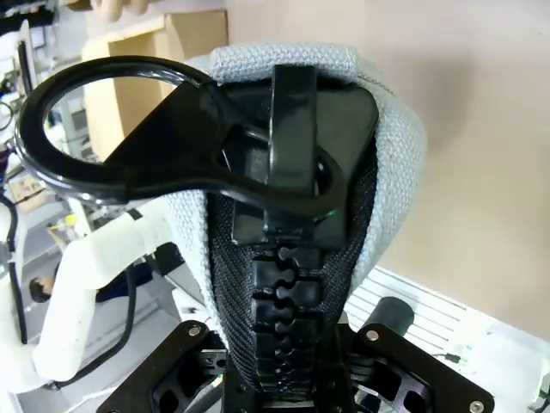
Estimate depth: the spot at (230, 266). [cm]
7.6 centimeters
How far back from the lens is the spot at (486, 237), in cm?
24.4 centimeters
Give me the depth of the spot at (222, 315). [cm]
8.1 centimeters
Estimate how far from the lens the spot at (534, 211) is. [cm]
20.2 centimeters
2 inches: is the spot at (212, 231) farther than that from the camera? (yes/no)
Yes
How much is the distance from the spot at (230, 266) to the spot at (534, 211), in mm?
266 millimeters
